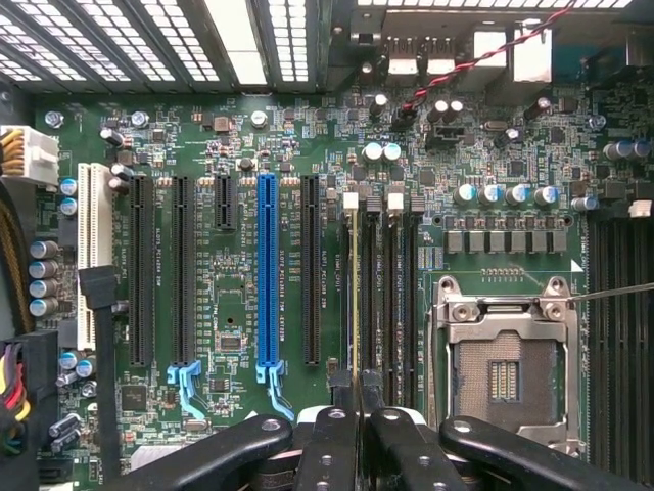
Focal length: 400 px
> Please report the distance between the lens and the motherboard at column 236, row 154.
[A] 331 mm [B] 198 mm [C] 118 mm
[B]
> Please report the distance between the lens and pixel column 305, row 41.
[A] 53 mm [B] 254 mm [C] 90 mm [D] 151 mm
[D]
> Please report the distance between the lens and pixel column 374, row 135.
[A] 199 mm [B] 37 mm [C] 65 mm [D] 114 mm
[A]
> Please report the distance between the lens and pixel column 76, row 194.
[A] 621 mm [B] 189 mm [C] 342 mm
[B]
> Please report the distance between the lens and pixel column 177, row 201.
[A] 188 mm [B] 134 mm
[A]
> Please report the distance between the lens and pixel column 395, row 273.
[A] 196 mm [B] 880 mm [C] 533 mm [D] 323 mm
[A]
